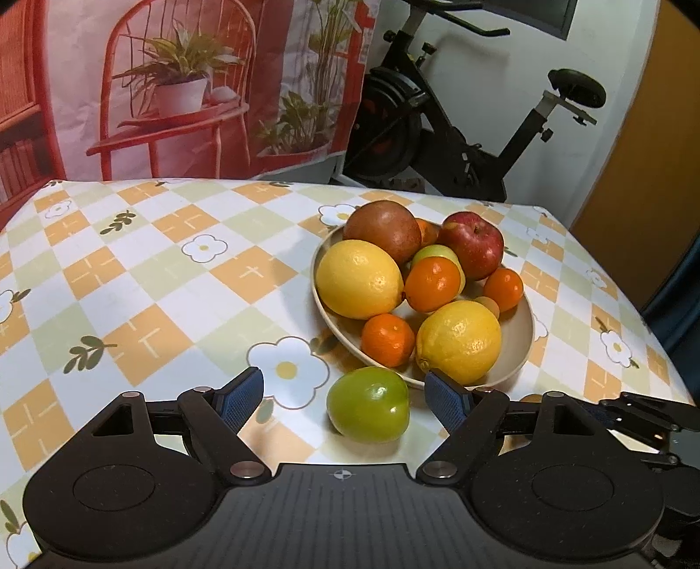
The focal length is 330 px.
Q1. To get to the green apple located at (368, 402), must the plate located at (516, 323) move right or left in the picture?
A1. left

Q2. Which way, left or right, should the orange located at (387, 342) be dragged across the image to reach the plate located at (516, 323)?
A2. right

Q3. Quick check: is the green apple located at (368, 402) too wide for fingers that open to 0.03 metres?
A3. Yes.

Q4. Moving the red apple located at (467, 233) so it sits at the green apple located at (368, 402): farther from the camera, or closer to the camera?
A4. closer

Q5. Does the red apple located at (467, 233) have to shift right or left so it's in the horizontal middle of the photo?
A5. left

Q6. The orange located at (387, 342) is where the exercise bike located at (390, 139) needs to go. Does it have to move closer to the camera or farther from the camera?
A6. closer

